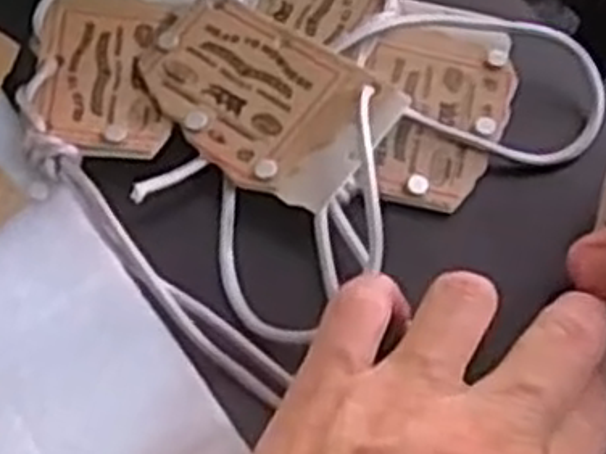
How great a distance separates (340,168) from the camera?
0.349m

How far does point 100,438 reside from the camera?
1.025 ft

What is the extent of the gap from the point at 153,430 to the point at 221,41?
13.7cm

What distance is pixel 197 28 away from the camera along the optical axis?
14.88 inches

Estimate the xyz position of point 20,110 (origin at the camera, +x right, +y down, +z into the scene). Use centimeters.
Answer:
(-9.3, -3.8, 35.8)

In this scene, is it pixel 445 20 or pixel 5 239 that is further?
pixel 445 20

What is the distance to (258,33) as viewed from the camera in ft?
1.232

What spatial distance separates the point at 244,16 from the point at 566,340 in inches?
6.41

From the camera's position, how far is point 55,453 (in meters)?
0.310

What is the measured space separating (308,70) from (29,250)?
108mm

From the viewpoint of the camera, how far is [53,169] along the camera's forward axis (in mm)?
347

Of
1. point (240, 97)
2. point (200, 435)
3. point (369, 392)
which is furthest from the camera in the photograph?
point (240, 97)

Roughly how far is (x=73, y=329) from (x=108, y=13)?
0.124 metres

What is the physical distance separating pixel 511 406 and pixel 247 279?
0.339 feet

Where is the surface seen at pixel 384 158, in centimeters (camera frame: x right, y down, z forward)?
(2.7, -2.3, 36.7)

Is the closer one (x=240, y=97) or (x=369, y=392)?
(x=369, y=392)

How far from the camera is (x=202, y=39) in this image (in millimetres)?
376

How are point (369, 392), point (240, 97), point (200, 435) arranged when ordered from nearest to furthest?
point (369, 392) → point (200, 435) → point (240, 97)

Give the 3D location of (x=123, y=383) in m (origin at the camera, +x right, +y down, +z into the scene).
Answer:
(-0.052, 0.046, 0.320)

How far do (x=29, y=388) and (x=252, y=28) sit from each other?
143 millimetres

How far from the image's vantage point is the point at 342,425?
26.8cm

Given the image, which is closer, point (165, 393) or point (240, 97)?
point (165, 393)

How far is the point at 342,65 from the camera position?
0.366 m
